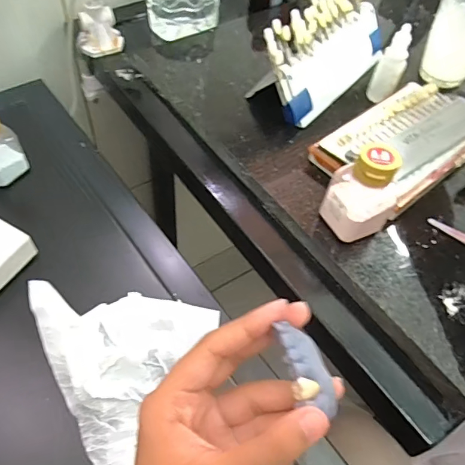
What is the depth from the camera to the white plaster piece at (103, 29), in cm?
48.8
